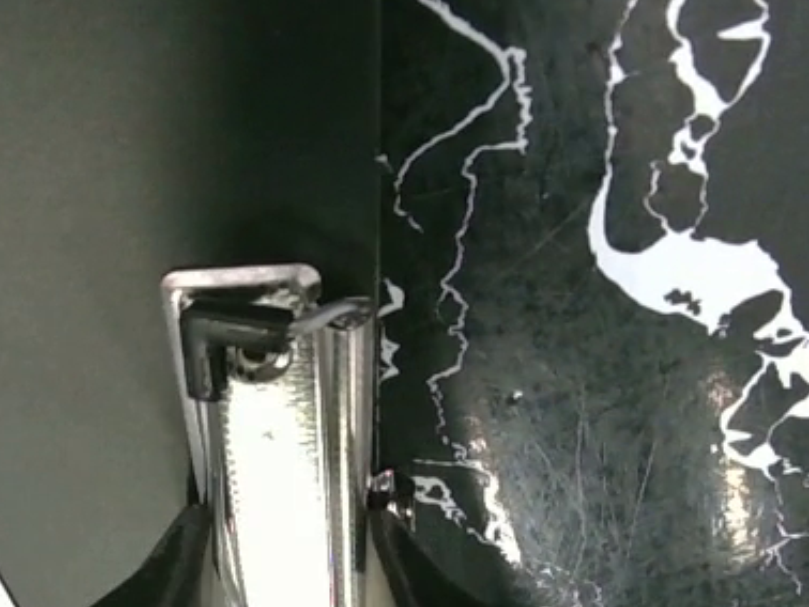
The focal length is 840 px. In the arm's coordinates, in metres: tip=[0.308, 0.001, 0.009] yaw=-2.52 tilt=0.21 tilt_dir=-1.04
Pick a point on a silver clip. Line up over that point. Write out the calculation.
Silver clip: at (275, 364)
Spot straight below the gripper: (293, 526)
Gap right in the picture ≈ -0.003 m
Gap up in the picture ≈ 0.039 m
Picture right, in the arm's axes = (cos(yaw), sin(yaw)) = (cos(-2.52), sin(-2.52)) = (-0.813, -0.582)
Picture up, in the arm's axes = (-sin(yaw), cos(yaw)) = (0.582, -0.813)
Move = gap right × picture right + gap up × picture up = -0.003 × (-0.813, -0.582) + 0.039 × (0.582, -0.813) = (0.025, -0.030) m
New position = tip + move = (0.308, 0.001) + (0.025, -0.030) = (0.333, -0.029) m
Length of the move = √(0.025² + (-0.030)²) = 0.039 m
Lined up before the move (within 0.02 m)? 0.039 ≥ 0.02, so no
